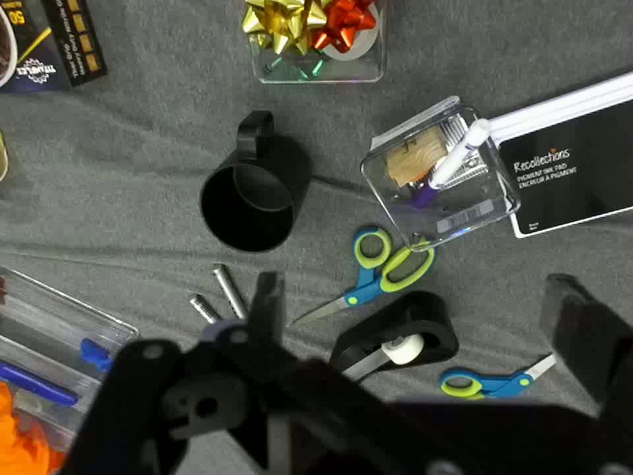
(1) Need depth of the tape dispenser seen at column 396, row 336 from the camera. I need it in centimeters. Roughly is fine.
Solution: 51 cm
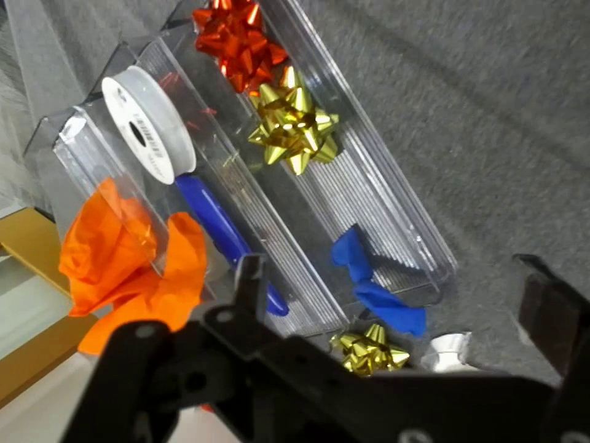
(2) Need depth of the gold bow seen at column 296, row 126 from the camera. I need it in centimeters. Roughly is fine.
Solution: 30 cm
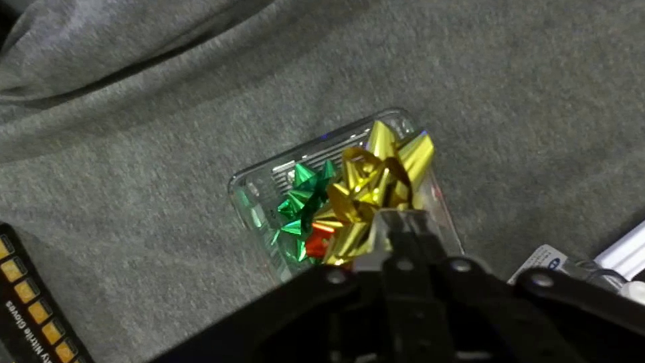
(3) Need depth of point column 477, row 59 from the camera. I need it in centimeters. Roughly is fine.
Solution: 31 cm
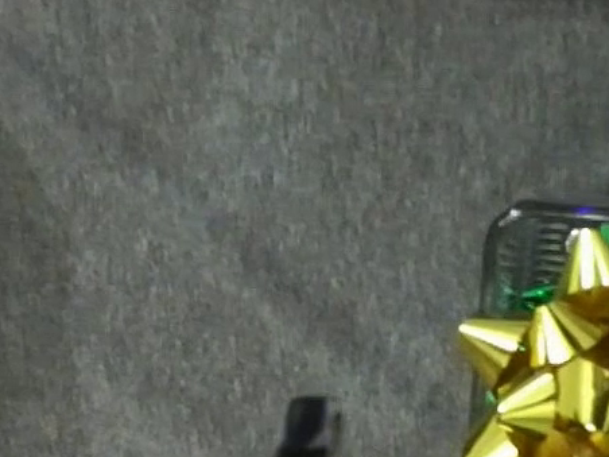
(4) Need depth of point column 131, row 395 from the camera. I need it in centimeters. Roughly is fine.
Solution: 34 cm
